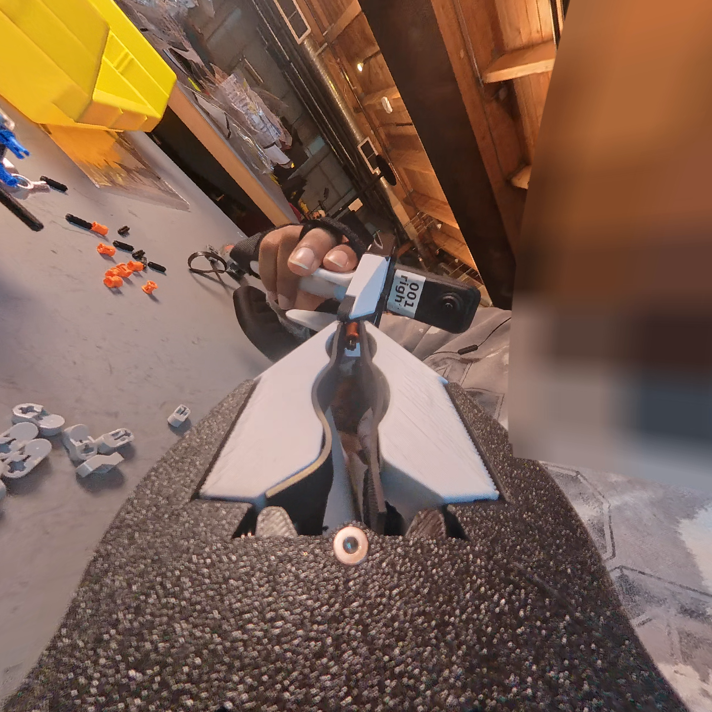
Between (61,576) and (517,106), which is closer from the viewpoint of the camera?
(61,576)

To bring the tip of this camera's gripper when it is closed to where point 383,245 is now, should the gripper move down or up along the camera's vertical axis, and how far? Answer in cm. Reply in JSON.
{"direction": "up", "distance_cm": 5.9}

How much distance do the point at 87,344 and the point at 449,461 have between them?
0.19 m

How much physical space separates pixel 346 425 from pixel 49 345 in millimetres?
300

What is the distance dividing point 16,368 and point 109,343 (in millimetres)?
49

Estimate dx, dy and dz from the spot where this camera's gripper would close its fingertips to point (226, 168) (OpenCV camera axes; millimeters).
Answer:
(-239, -333, 400)

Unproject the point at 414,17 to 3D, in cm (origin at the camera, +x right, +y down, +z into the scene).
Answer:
(58.3, -337.4, 298.2)

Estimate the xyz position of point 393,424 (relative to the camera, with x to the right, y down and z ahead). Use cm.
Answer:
(1.0, 1.9, 8.1)

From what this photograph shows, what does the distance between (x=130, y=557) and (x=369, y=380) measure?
0.08 m

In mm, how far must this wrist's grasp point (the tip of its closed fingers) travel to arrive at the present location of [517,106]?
4761

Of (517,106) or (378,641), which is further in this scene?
(517,106)

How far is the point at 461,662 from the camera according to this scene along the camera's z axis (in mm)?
40

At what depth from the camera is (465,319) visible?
26.4cm

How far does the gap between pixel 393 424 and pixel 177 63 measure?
1.12 metres

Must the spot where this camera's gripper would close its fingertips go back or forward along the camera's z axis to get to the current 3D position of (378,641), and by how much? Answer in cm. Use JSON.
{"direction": "back", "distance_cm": 11.1}

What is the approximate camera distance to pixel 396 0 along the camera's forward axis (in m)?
2.90

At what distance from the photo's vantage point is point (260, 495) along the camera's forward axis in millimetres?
64

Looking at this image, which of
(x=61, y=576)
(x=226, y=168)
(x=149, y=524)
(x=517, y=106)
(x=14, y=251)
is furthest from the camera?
(x=517, y=106)

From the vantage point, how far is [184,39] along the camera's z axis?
20.46 inches

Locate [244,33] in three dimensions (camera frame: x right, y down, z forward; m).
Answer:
(-1.682, -4.857, 4.495)

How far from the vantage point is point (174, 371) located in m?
0.20

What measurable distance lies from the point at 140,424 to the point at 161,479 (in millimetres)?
116

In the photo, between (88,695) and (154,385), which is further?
(154,385)

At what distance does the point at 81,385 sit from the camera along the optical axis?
0.15 meters

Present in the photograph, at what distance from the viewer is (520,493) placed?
2.54 inches

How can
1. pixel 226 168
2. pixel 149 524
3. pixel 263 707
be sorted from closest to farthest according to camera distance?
pixel 263 707 < pixel 149 524 < pixel 226 168

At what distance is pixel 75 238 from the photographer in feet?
0.68
